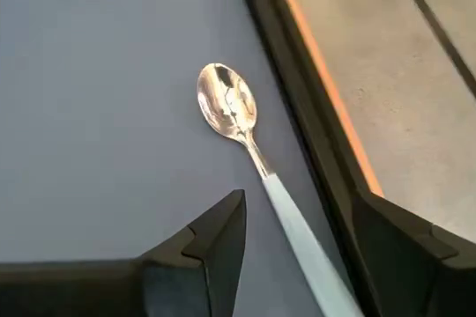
Query: With 10 centimetres more along my pointing direction, would I still be short of the pale-handled spoon at x=242, y=123?
Result: No.
Query: Is the pale-handled spoon at x=242, y=123 on the gripper's right or left side? Reply in plain English.
Result: From the hand's current position, the pale-handled spoon at x=242, y=123 is to the left.
Query: Using the camera on my hand, how far up or down is the pale-handled spoon at x=242, y=123 from where I point? Reply in plain English.
Result: The gripper's vertical error to the pale-handled spoon at x=242, y=123, expressed in its own frame, is 2.1 centimetres up.
